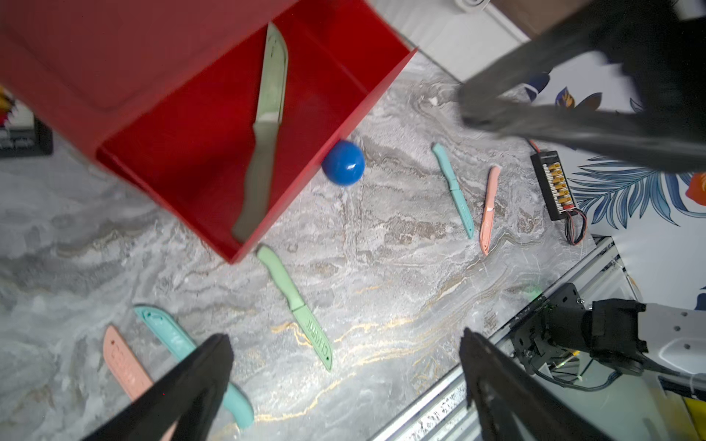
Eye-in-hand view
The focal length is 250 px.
Input: Once the picture is rotated 180 degrees, which would have the smaller top-origin y pixel value, the teal plastic knife at 437,149 or the green knife at 312,329?
Output: the green knife
Input: Counting the teal plastic knife at 437,149 and the green knife at 312,329, how many lie further left in the image than the green knife at 312,329: one or none?
Output: none
Input: Split the photo with one vertical cut so the teal plastic knife at 437,149 and the green knife at 312,329 land in different parts: is the teal plastic knife at 437,149 in the right or left part?
Output: right
Input: Discarding the one that sits higher in the picture, which of the teal plastic knife at 437,149 or the green knife at 312,329 is kept?
Output: the green knife
